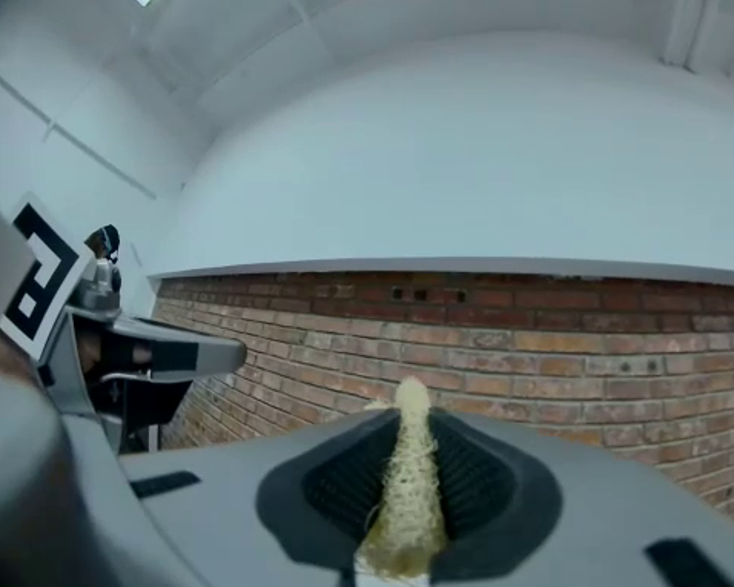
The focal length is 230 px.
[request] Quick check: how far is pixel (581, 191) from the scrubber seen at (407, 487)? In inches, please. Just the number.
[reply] 27.1
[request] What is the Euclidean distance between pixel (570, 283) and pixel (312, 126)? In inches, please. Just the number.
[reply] 51.9
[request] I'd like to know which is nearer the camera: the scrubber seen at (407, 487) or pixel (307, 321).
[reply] scrubber seen at (407, 487)
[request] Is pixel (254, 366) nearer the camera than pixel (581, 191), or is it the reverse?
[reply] pixel (581, 191)
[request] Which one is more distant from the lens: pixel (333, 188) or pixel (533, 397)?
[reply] pixel (333, 188)
